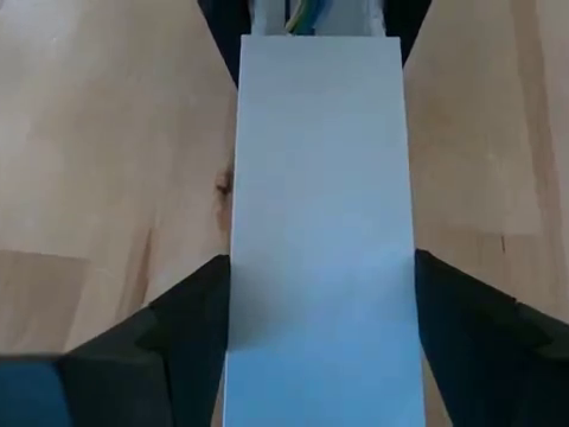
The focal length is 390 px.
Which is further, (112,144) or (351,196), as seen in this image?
(112,144)

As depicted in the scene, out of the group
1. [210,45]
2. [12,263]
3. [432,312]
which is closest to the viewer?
[432,312]

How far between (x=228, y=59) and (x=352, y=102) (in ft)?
0.161

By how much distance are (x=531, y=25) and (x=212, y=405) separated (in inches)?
8.48

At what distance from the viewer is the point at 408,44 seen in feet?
0.418

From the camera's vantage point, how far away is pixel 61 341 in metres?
0.138

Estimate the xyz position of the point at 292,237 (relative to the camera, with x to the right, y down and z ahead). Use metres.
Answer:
(0.002, 0.006, 0.098)

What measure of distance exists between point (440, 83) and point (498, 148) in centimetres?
3.9

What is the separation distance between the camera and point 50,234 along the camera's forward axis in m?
0.153

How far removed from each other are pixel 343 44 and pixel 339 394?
0.096 m

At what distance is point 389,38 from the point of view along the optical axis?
0.117 m

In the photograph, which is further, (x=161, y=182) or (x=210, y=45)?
(x=210, y=45)

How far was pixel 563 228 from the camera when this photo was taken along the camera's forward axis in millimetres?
148

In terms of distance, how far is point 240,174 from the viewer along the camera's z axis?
10.4 centimetres

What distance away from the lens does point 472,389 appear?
0.239 ft

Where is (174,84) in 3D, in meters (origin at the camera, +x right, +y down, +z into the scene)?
(-0.051, -0.060, 0.178)

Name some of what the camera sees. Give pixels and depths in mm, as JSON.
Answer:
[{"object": "flat white cover strip", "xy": [314, 237], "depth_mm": 98}]

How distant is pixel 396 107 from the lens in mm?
110
